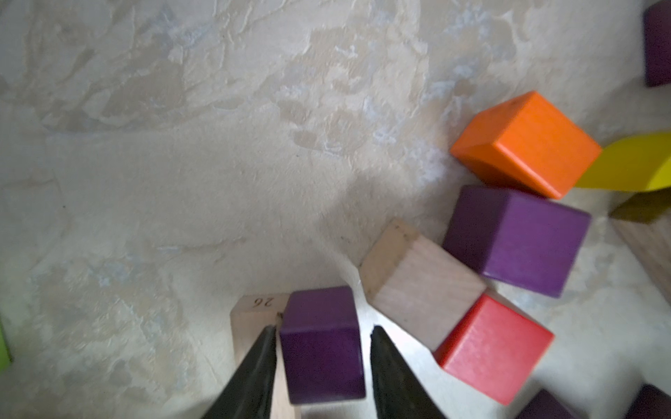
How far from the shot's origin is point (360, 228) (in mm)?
105

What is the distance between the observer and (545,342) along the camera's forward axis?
0.256 ft

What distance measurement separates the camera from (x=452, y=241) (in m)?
0.097

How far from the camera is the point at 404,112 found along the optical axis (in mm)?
97

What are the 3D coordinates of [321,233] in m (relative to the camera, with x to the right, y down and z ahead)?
(-0.001, 0.013, 0.106)

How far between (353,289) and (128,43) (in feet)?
0.459

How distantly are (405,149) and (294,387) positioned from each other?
0.096 meters

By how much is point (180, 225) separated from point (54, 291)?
7.4cm

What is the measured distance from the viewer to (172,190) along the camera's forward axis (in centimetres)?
10.7

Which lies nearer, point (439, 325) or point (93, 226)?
point (439, 325)

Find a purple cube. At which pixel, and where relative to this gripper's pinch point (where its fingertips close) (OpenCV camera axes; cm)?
(322, 345), offset (-0.1, -0.4, -1.3)

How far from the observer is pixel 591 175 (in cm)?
9.3

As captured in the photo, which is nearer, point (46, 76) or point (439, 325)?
point (439, 325)

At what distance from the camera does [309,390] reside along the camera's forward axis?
8.4 cm

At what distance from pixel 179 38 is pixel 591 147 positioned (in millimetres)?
153

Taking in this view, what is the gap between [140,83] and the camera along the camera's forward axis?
0.101 metres

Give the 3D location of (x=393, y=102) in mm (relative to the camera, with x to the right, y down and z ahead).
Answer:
(29, -39, 97)
